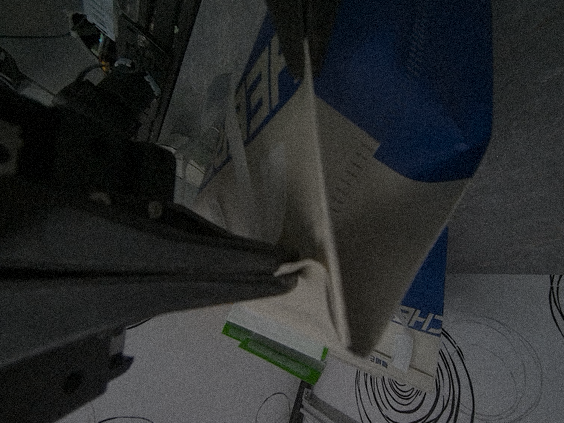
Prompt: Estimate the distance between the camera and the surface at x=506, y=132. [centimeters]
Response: ~26.0cm

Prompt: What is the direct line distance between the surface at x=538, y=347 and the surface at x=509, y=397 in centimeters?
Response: ~10.7cm

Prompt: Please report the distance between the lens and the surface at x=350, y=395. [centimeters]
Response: ~72.1cm

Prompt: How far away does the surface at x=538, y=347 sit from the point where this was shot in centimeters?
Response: ~43.8cm

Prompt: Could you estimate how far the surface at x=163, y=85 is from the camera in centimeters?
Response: ~43.3cm

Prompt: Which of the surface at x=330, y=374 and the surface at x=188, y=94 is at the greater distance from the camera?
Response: the surface at x=330, y=374

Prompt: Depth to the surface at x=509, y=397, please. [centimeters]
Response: ~44.3cm

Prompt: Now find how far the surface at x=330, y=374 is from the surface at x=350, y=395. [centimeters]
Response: ~10.2cm

